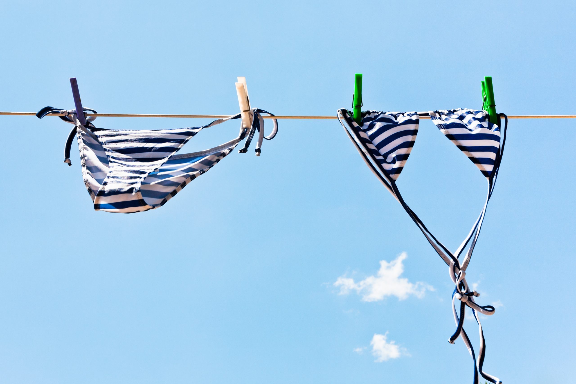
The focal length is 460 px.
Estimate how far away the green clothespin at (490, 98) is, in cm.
354.1
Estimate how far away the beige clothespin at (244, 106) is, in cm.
339.8
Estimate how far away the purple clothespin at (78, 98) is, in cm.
339.8
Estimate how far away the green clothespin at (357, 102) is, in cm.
343.9
